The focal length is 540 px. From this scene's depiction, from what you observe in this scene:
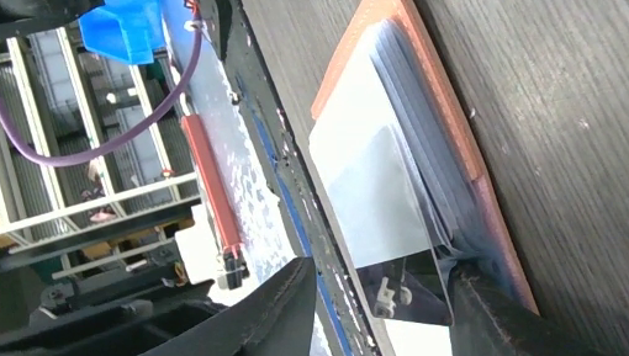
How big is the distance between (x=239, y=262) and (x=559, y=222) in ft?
2.95

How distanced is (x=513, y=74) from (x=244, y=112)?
0.32 metres

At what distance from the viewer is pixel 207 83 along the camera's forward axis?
0.59 meters

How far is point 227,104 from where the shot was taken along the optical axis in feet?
1.63

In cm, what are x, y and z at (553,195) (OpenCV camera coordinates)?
(4.9, 0.3, 10.4)

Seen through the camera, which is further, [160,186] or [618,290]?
[160,186]

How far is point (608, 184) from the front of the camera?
8.8cm

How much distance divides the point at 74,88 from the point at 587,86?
4300 millimetres

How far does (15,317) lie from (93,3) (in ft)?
13.44

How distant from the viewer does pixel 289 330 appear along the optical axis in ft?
0.36

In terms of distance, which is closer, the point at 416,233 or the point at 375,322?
the point at 416,233

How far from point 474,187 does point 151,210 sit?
12.014 feet

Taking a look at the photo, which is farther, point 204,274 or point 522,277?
point 204,274

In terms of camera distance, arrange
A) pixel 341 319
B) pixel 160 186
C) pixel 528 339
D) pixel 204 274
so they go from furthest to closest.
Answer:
pixel 160 186 > pixel 204 274 > pixel 341 319 > pixel 528 339

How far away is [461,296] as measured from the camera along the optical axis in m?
0.12

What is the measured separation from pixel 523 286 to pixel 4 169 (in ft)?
12.81

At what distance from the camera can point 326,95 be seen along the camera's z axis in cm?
21.6

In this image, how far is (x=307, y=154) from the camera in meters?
0.29

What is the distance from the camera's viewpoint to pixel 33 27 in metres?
0.39

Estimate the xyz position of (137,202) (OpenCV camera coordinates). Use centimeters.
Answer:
(-117.9, 17.4, 380.1)

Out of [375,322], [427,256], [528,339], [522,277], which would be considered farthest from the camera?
[375,322]

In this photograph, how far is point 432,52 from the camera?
129mm

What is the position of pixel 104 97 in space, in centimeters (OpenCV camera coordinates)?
(-147.6, -56.4, 407.0)
